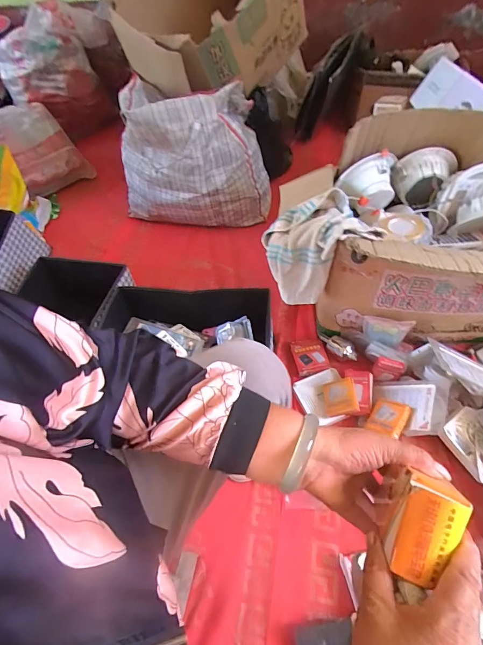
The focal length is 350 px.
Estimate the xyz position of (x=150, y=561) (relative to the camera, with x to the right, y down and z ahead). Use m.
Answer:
(-0.071, 0.186, 0.270)

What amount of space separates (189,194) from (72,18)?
5.832 feet

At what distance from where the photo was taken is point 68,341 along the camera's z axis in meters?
0.26

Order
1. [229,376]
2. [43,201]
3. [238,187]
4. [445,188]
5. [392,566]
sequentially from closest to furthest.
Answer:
[392,566], [229,376], [445,188], [238,187], [43,201]

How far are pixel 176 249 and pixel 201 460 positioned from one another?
3.701ft

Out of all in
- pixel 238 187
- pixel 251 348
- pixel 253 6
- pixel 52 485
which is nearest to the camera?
pixel 52 485

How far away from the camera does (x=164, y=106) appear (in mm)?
1024

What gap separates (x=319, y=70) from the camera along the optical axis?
1321 mm

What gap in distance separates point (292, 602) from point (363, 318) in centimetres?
61.3

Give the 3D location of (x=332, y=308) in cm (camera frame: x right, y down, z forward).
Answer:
(23.6, -3.7, 89.7)

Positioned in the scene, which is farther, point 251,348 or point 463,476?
point 463,476

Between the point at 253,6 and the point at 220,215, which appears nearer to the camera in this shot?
the point at 253,6

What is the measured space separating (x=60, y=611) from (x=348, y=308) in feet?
2.62

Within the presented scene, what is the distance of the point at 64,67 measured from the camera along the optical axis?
6.172ft

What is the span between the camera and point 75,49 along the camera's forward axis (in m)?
1.99

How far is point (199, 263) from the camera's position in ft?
4.09

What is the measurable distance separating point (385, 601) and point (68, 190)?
1.89 metres

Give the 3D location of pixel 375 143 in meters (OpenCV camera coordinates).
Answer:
(0.328, -0.439, 0.851)

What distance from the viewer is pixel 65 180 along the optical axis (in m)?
1.68

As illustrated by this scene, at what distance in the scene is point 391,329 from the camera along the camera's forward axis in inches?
33.30

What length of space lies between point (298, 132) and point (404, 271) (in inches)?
45.96

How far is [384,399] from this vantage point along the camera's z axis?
32.73 inches
